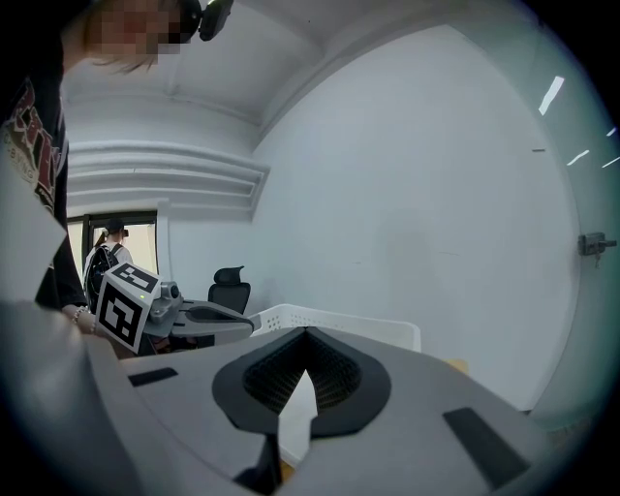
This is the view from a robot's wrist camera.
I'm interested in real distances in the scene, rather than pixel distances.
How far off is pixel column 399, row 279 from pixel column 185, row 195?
1.916 m

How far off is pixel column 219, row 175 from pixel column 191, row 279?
1.076 m

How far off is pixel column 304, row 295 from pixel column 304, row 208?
0.673 m

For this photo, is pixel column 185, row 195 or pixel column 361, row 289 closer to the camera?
pixel column 361, row 289

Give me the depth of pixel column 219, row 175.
1.272 m

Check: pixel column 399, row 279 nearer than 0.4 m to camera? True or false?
false

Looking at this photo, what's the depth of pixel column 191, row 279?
1.185 m

